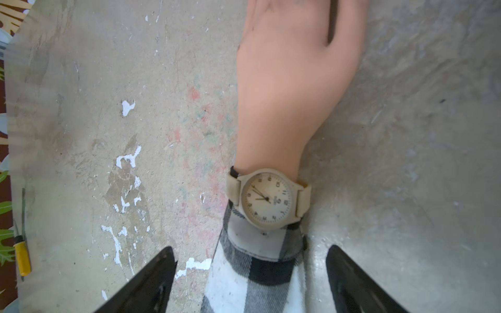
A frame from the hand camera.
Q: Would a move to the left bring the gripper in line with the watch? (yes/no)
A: No.
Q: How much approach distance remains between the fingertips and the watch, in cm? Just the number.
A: 1.7
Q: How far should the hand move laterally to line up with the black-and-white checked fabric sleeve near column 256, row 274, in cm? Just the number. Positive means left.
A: -0.4
